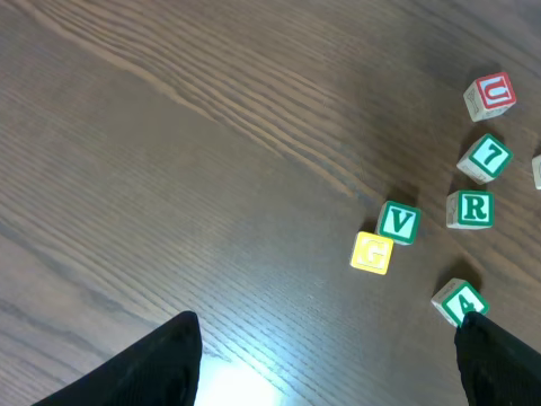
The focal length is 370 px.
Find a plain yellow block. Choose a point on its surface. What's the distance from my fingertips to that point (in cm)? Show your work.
Where the fingertips would meet: pixel (322, 333), depth ≈ 9.5 cm
Plain yellow block: pixel (374, 246), depth ≈ 30.4 cm
Forward = object depth − fingertip depth = 30.4 − 9.5 = 20.9 cm
Right of the fingertips ≈ 4.1 cm
Down from the fingertips ≈ 0.2 cm
Distance = √(forward² + right² + down²) = √(20.9² + 4.1² + 0.2²) = 21.3 cm
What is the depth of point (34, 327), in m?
0.328
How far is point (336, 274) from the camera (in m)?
0.331
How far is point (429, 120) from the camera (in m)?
0.350
